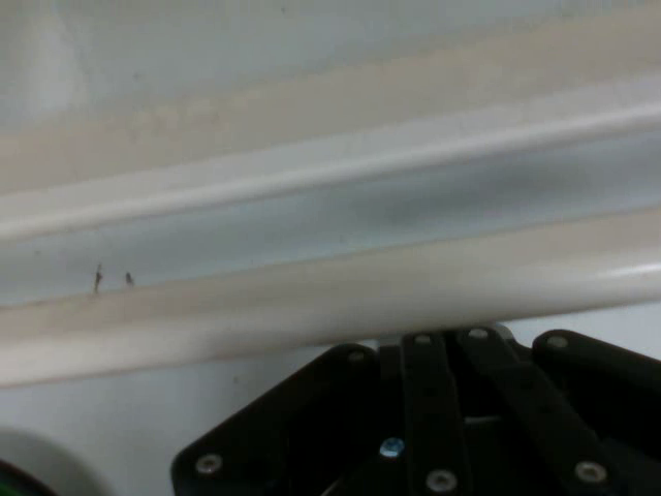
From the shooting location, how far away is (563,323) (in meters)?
0.26

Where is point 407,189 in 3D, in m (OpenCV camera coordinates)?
(0.038, -0.028, 0.308)

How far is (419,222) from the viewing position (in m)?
0.31

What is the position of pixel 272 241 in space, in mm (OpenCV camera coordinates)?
(-28, -3, 296)

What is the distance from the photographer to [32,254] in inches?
12.25

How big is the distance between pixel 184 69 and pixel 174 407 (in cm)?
16.5

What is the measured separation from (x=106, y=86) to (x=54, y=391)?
0.503 feet

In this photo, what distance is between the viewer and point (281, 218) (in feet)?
0.97

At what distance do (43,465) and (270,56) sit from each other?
0.22 m

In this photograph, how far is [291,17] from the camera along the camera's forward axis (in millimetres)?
308

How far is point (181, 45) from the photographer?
1.041ft

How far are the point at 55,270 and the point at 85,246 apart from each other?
0.02 m

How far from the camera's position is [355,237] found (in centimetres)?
31.0

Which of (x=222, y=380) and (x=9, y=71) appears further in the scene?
(x=9, y=71)

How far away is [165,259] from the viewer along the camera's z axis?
0.994ft

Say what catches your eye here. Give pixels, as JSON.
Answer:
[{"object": "black linkage", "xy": [454, 424]}]

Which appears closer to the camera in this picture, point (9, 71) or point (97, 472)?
point (97, 472)
